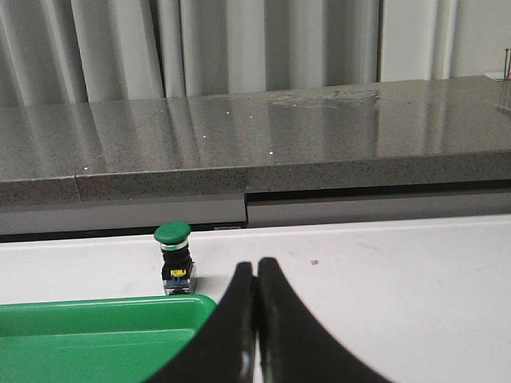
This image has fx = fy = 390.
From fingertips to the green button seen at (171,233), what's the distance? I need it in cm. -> Approx. 30.9 cm.
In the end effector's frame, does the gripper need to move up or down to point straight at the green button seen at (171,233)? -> Down.
